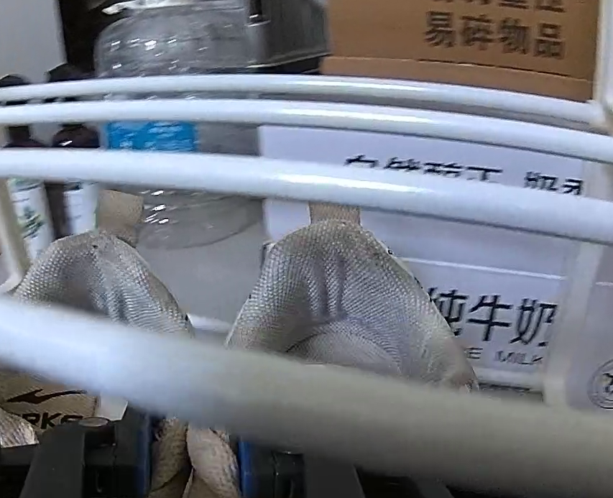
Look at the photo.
Prompt: What's the camera depth reading for the spot at pixel (x=73, y=456)? I need it in cm.
Response: Its depth is about 7.3 centimetres.

Prompt: What's the camera depth reading for the spot at pixel (x=356, y=15)? I need it in cm.
Response: Its depth is about 42.2 centimetres.

Prompt: What's the camera depth reading for the spot at pixel (x=277, y=32)? I need it in cm.
Response: Its depth is about 56.6 centimetres.

Prompt: What's the camera depth reading for the milk carton at (x=524, y=304)? I need it in cm.
Response: Its depth is about 28.4 centimetres.

Prompt: What's the camera depth reading for the spot at pixel (x=216, y=264)? I need it in cm.
Response: Its depth is about 50.0 centimetres.

Prompt: What's the camera depth reading for the spot at pixel (x=458, y=19)? I need it in cm.
Response: Its depth is about 40.0 centimetres.

Prompt: Depth reading at the spot at pixel (x=113, y=431)? I need it in cm.
Response: I'd estimate 9.2 centimetres.

